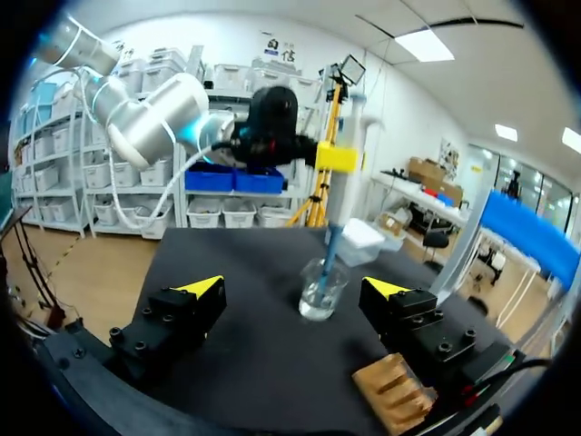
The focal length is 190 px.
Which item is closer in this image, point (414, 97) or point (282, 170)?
point (282, 170)

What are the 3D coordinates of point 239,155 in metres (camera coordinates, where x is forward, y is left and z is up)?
(0.264, 0.081, 0.083)

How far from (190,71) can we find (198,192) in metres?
1.03

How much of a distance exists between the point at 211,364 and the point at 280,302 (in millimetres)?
162

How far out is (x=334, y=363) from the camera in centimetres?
19.8

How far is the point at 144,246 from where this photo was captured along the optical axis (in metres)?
1.37

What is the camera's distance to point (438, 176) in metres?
2.88

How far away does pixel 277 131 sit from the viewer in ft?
0.75

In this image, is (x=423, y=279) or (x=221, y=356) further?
(x=423, y=279)

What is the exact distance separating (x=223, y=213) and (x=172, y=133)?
142.1cm

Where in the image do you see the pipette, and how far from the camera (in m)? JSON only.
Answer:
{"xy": [338, 238], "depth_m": 0.229}

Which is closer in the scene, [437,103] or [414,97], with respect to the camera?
[414,97]

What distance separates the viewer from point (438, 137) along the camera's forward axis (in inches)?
116.72

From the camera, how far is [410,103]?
8.021 feet

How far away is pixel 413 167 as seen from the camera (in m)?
2.73

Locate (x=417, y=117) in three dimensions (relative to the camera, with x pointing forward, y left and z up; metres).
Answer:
(2.602, -2.189, 1.694)

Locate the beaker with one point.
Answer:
(320, 289)

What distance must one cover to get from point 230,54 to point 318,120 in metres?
1.29

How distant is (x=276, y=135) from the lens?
21.0cm
